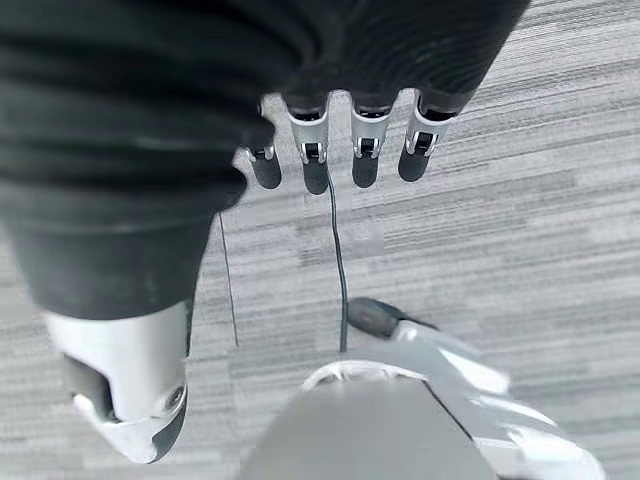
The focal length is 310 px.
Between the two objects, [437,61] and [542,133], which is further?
[542,133]

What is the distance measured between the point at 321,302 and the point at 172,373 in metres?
0.50

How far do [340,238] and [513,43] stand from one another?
440 mm

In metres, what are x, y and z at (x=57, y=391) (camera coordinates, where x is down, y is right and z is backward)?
(0.299, -0.548, -0.689)

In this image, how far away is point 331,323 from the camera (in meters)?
0.58

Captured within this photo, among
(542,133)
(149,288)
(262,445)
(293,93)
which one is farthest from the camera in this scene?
(542,133)

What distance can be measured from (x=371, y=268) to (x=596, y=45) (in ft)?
1.71

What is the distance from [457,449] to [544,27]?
70.8 cm

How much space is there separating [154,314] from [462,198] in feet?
1.87

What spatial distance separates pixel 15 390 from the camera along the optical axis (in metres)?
0.71

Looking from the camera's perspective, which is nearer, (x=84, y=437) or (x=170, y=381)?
(x=170, y=381)

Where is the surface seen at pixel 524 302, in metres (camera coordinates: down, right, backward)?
(0.078, 0.360, -0.523)

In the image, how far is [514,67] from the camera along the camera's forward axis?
1.748ft

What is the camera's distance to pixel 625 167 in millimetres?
500

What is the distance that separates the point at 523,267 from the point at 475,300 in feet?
0.30

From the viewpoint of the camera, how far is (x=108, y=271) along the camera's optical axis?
0.195 feet

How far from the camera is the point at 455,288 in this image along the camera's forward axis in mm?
542

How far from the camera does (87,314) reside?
2.47 inches

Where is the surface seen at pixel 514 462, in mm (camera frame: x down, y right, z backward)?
(77, 77, -117)

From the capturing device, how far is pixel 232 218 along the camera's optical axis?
62.1cm

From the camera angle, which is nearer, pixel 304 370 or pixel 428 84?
pixel 428 84

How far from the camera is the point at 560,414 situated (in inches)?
20.16

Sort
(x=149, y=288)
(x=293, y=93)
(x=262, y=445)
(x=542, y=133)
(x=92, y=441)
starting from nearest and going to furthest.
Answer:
1. (x=149, y=288)
2. (x=293, y=93)
3. (x=262, y=445)
4. (x=542, y=133)
5. (x=92, y=441)
